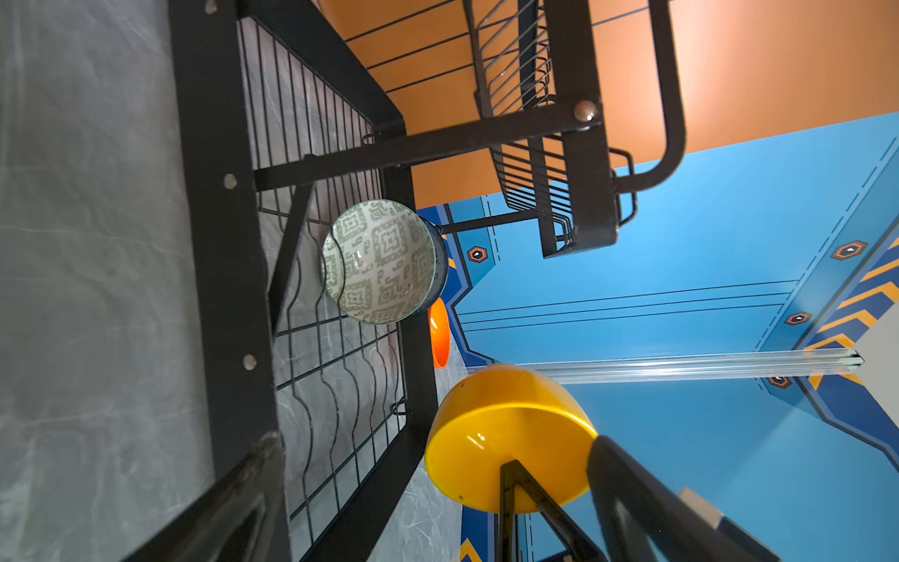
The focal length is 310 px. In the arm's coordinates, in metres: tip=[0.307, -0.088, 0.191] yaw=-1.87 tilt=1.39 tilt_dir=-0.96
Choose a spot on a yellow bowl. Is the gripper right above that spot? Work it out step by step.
Yellow bowl: pixel (482, 436)
Going straight down, the gripper lands at: (44, 451)
Offset right in the picture ≈ 0.161 m
Offset up in the picture ≈ 0.003 m
Picture right, in the arm's axes = (cos(yaw), sin(yaw)) = (cos(-1.87), sin(-1.87)) = (-0.295, -0.956)
Picture up, in the arm's axes = (-sin(yaw), cos(yaw)) = (0.956, -0.295)
Move = offset right × picture right + offset up × picture up = 0.161 × (-0.295, -0.956) + 0.003 × (0.956, -0.295) = (-0.045, -0.155) m
New position = tip + move = (0.307, -0.088) + (-0.045, -0.155) = (0.262, -0.243) m
Length of the move = √((-0.045)² + (-0.155)²) = 0.161 m
Lined up (within 0.02 m)? 0.161 ≥ 0.02, so no
